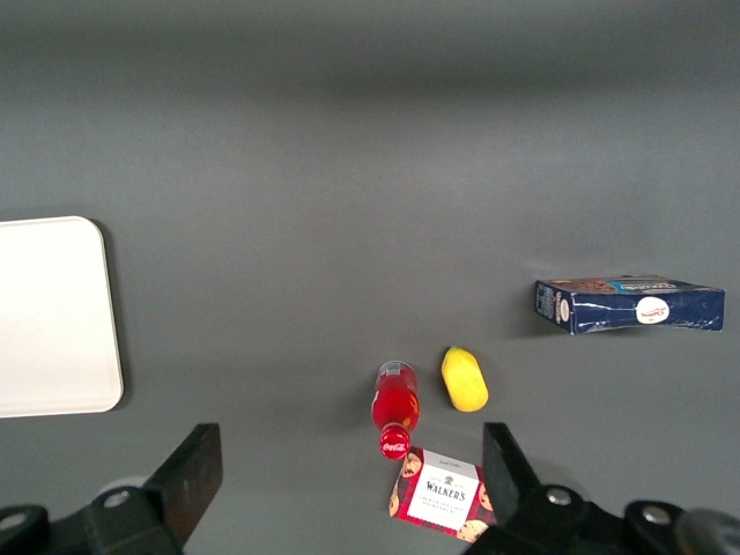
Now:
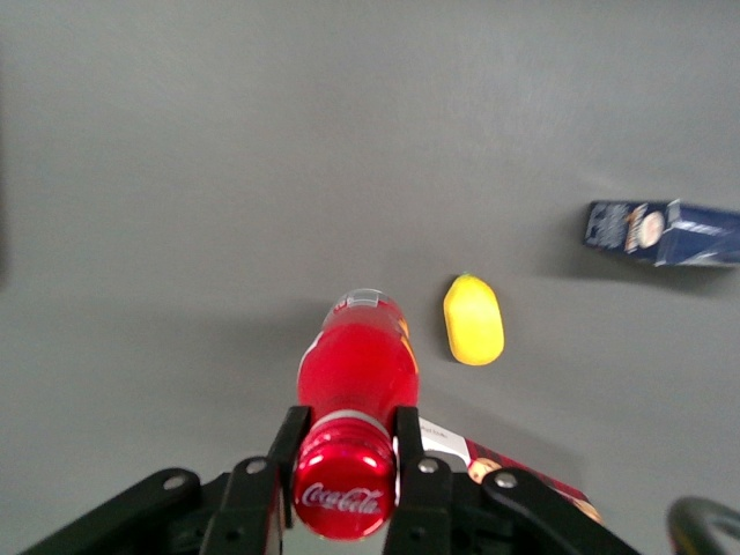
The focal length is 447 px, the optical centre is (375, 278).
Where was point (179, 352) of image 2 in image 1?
[262, 426]
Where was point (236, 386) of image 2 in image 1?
[304, 445]
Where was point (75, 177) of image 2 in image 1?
[179, 316]
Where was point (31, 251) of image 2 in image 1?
[154, 369]
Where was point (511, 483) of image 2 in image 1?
on the gripper
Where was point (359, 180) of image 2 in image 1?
[370, 291]
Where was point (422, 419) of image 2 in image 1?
[440, 452]
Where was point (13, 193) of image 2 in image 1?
[139, 332]
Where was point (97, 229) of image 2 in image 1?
[197, 348]
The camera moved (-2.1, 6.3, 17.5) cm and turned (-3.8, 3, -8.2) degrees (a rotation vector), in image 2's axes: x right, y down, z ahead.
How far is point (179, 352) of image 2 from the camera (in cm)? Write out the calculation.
In image 1: (262, 426)
Lens distortion: small
Without the rotation = (262, 426) rotated by (3.8, -3, 8.2) degrees = (221, 377)
Shift in x = 221 - 179 = 42 px
Pixels from centre = 221 - 375 = -154 px
Depth = (focal length · move right - pixels from centre · move ahead) / shift = (447 · (-2.1) - (-154) · 17.5) / 42 = (-938.7 - (-2695)) / 42 = 1756.3 / 42 = 41.8 cm
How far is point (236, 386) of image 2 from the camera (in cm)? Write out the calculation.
In image 1: (304, 445)
Lens distortion: small
Without the rotation = (304, 445) rotated by (3.8, -3, 8.2) degrees = (261, 400)
Shift in x = 261 - 236 = 25 px
Pixels from centre = 261 - 375 = -114 px
Depth = (focal length · move right - pixels from centre · move ahead) / shift = (447 · (-2.1) - (-114) · 17.5) / 25 = (-938.7 - (-1995)) / 25 = 1056.3 / 25 = 42.3 cm
